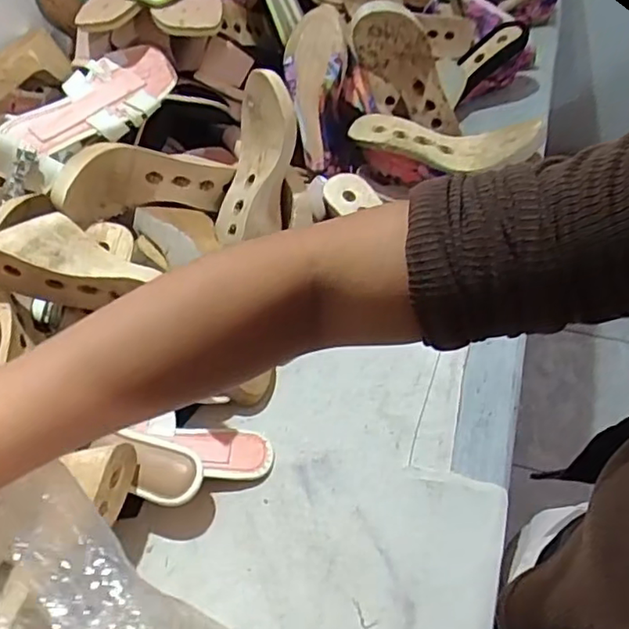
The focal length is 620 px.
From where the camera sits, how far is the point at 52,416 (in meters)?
0.266

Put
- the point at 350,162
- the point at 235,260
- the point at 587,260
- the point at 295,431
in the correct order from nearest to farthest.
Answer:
the point at 587,260
the point at 235,260
the point at 295,431
the point at 350,162

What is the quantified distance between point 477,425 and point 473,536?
117mm

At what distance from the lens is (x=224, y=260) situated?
0.306m

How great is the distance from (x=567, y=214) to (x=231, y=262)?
154 mm

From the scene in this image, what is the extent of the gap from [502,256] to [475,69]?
75.7 cm

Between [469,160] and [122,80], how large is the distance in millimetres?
431

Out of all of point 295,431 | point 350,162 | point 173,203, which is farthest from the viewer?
point 350,162

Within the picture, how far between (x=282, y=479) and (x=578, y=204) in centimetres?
44.9

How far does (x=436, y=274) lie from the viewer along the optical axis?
0.280 meters

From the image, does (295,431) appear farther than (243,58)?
No

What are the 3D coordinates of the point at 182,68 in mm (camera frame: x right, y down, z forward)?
(-172, -321, 812)

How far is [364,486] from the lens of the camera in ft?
2.025

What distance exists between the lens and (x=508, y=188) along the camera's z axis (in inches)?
10.99

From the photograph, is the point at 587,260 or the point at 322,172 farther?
the point at 322,172

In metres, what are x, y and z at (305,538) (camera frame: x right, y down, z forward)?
(-0.009, 0.213, 0.591)

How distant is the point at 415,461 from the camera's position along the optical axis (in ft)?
2.056

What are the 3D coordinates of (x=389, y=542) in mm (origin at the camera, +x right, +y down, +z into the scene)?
(69, 212, 579)

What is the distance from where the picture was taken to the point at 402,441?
0.642 m

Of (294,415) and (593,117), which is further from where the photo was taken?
(593,117)

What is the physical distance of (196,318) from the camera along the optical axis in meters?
0.293

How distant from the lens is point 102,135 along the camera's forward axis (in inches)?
28.98

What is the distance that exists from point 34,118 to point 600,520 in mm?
688
